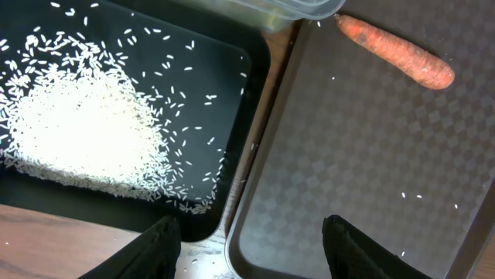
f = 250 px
Operator: What is the remaining forward travel for the fingers to reach the black tray seen at (229, 41)?
Robot: 17.0 cm
Operator: For alignment with the black tray seen at (229, 41), how should the TCP move sideways and vertically in the tool frame?
Robot: 1.8 cm to the left and 5.2 cm up
